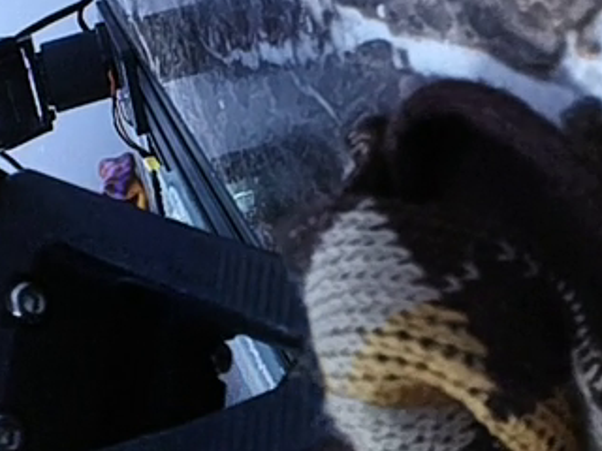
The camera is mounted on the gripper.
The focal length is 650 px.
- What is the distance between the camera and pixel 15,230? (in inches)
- Close to 4 in.
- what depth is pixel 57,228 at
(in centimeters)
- About 10 cm from the camera.
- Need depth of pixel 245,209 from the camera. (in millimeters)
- Roughly 221 mm from the viewpoint.
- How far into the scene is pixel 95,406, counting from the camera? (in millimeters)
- Looks like 100 mm.
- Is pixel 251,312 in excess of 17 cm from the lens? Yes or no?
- no
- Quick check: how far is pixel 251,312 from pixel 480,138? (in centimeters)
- Straight line: 4 cm.
